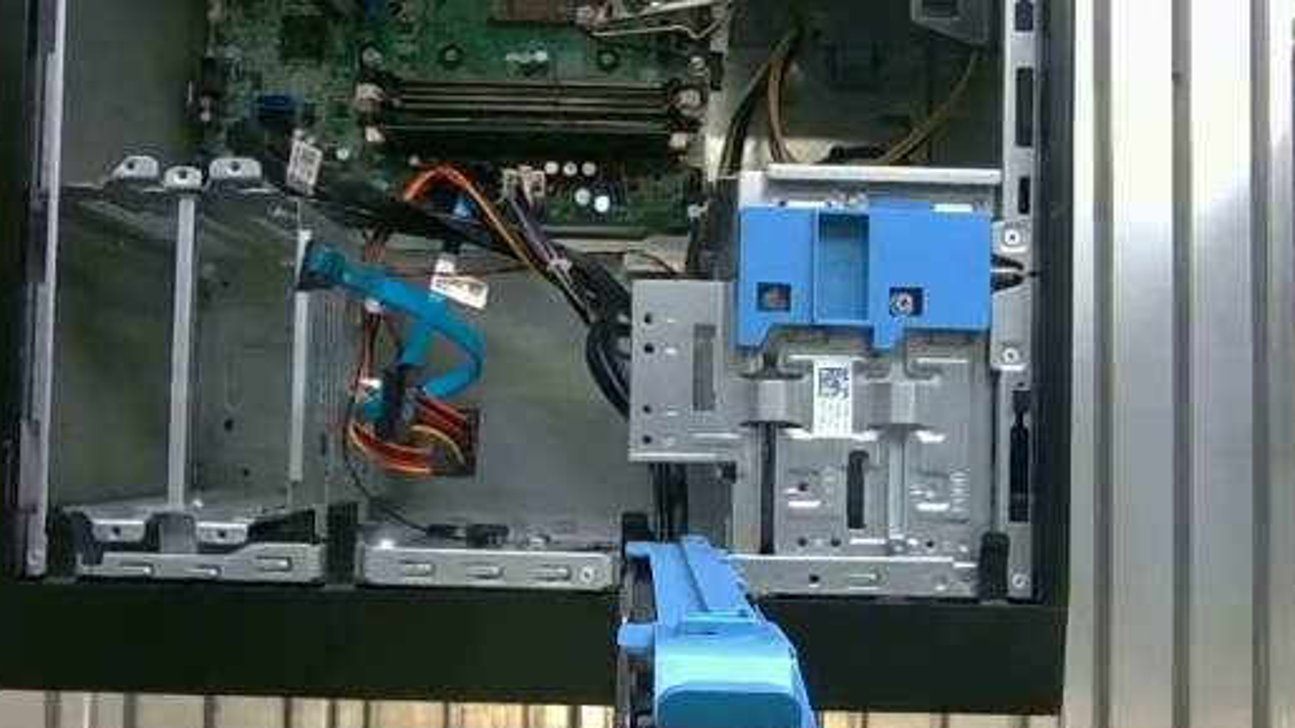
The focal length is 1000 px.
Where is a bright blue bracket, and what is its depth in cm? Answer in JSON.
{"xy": [890, 265], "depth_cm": 32.1}
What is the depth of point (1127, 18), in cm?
50.0
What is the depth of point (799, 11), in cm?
44.8
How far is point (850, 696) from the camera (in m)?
0.317
